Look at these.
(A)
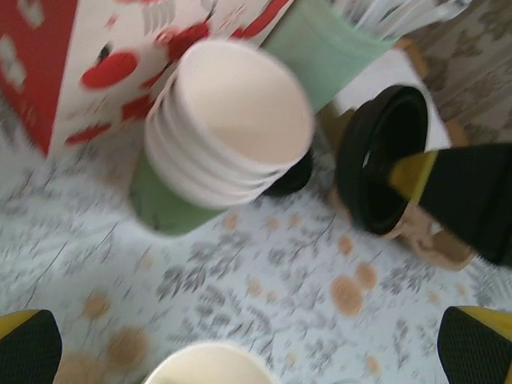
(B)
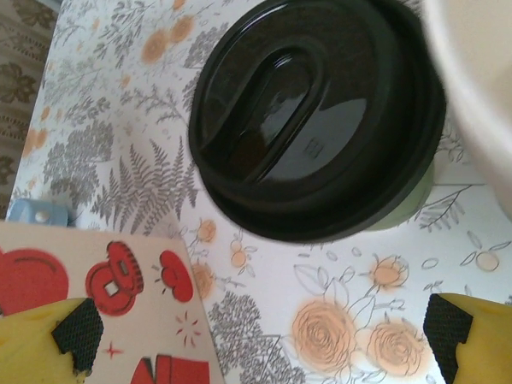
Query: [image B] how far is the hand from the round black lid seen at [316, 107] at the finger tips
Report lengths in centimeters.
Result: 5.9 cm, roughly.
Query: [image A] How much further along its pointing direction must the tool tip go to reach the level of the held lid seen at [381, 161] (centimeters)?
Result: About 18.1 cm.
